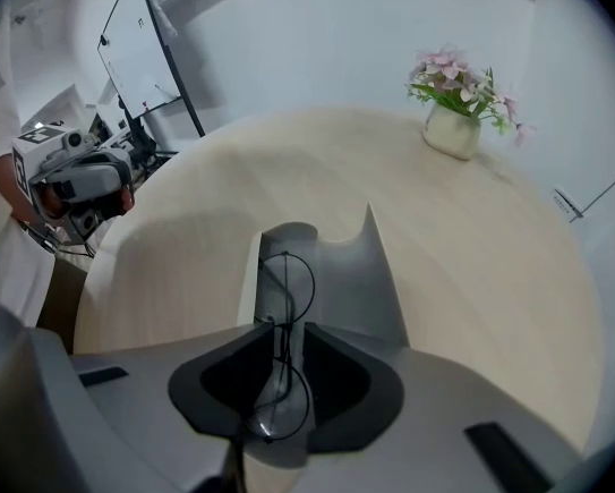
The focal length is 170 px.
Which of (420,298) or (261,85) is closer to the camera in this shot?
(420,298)

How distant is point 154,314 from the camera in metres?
0.139

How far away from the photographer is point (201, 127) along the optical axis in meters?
0.857

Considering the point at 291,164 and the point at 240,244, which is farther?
the point at 291,164

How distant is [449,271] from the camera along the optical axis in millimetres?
151

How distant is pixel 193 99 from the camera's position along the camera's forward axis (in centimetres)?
90.3

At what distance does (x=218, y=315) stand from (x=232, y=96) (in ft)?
4.282

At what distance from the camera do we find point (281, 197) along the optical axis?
0.719 ft

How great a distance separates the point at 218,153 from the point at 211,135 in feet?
0.447

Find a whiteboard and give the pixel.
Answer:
[145,56]

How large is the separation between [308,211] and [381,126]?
326 millimetres

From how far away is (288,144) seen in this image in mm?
300

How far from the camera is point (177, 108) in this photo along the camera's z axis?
979mm

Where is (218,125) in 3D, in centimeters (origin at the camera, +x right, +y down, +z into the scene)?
(-68.6, -94.9, 105.6)

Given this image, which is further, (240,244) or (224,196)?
(224,196)

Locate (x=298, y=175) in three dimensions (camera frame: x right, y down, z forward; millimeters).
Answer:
(-13, -107, 243)

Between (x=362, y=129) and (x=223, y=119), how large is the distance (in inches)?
47.83

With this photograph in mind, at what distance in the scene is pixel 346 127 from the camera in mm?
335
